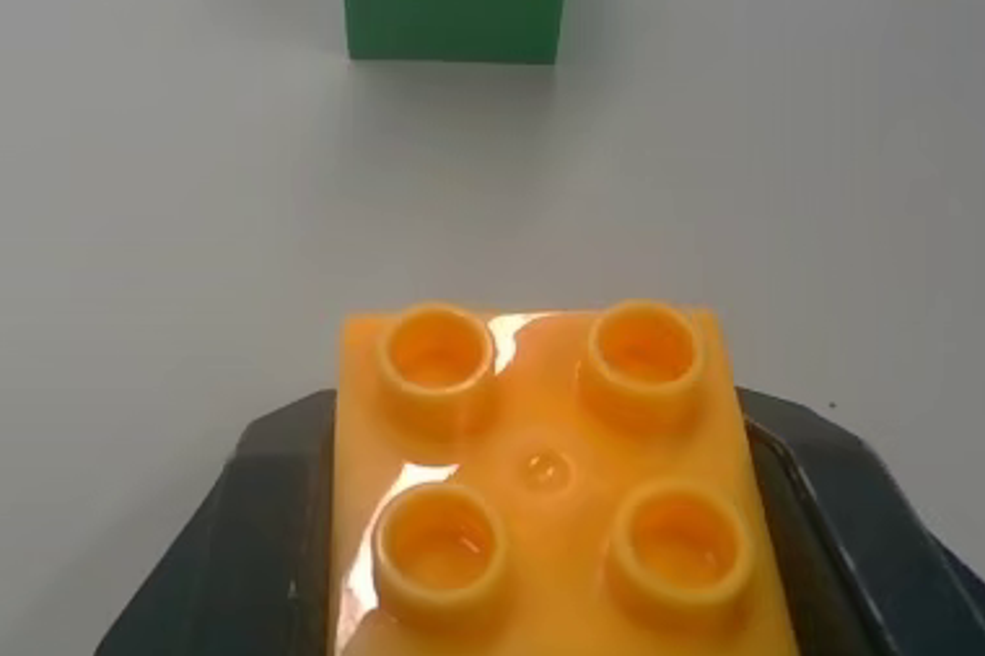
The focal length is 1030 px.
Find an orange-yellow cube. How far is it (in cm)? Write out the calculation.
Position in the image: (566, 636)
Opposite edges: (335, 560), (773, 560)
Size in pixels = 773 - 335 = 438 px
True size ≈ 3.1 cm
Depth = focal length * true size / size in pixels = 1030 * 3.1 / 438 = 7.3 cm
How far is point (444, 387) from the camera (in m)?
0.08
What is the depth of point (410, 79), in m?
0.14
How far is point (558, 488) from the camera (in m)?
0.07
